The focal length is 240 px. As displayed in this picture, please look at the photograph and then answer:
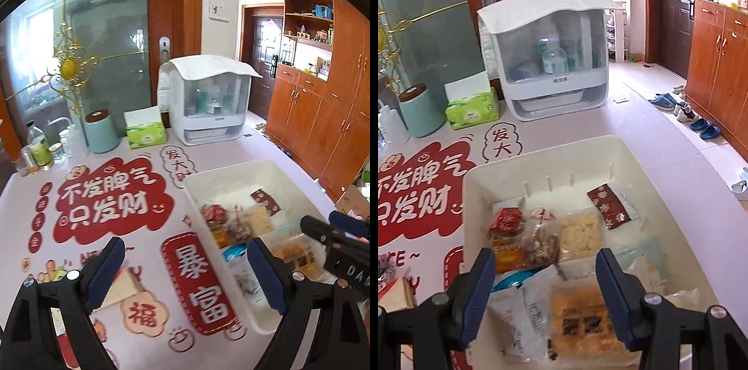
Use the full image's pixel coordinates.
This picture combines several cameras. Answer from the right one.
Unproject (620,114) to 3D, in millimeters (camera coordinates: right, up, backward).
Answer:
(143, 171, -547)

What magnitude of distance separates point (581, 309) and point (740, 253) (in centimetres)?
28.9

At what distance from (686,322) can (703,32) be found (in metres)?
2.123

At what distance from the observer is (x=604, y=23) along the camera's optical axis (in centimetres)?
41.4

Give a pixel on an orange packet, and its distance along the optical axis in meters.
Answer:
[579,316], 0.185 meters

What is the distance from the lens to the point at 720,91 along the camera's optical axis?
57.22 inches

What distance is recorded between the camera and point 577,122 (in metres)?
0.535

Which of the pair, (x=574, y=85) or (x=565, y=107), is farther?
(x=565, y=107)

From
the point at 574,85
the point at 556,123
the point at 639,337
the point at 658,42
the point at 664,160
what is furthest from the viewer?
the point at 658,42

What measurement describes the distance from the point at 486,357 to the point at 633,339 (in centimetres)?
19.6

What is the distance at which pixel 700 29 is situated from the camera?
1.364 metres

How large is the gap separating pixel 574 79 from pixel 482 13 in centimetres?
24.6

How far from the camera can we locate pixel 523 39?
0.414m

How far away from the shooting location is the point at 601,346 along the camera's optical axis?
0.165m

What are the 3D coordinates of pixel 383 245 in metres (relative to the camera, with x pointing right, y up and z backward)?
(-0.338, -0.114, -0.337)

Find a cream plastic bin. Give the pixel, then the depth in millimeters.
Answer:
(476,219), 295 millimeters

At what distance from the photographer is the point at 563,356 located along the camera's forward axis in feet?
0.571

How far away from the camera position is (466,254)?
0.235m

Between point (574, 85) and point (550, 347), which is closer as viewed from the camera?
point (550, 347)
